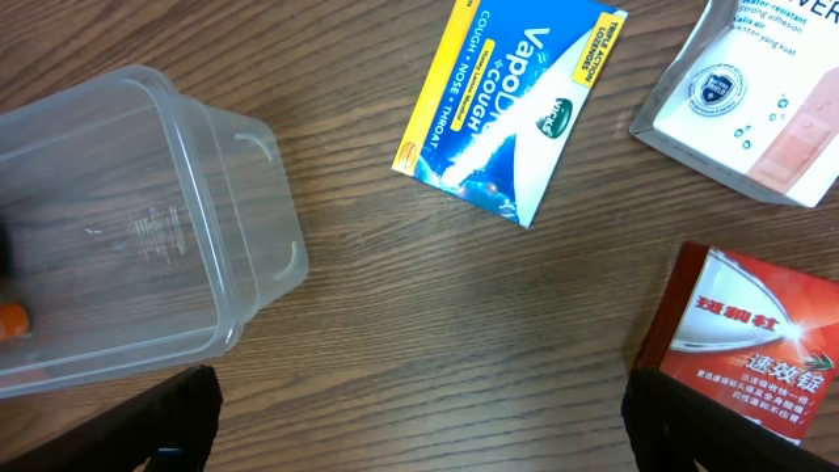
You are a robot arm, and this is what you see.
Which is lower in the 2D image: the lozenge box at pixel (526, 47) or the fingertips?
The fingertips
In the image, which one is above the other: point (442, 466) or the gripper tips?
The gripper tips
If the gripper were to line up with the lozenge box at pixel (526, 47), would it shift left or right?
Right
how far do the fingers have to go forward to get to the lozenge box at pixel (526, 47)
Approx. 6.1 in
